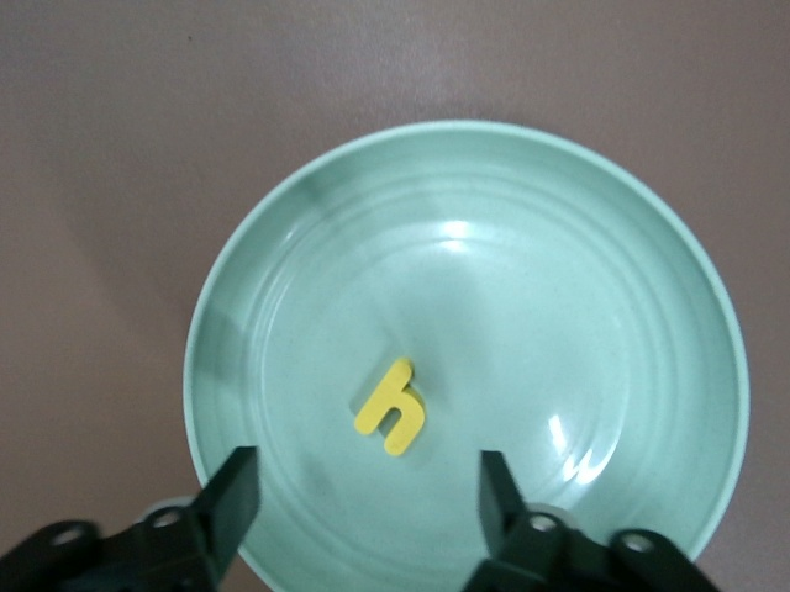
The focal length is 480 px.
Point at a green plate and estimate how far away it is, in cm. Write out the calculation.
Location: (520, 308)
Edges: (185, 391), (736, 317)
Size in the image = √((736 - 185)² + (391 - 317)²) = 556 px
True size ≈ 19.5 cm
Distance from the camera = focal length · true size / size in the image = 480 · 19.5 / 556 = 16.8 cm
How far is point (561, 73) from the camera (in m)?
0.181
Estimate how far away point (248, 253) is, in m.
0.178
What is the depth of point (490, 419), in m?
0.191
